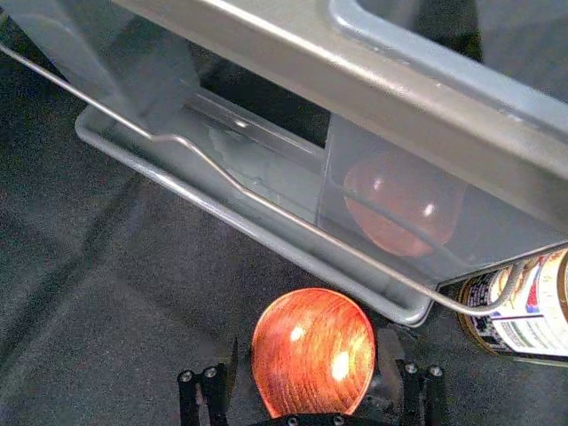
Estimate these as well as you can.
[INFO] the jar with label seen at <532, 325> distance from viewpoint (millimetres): 130
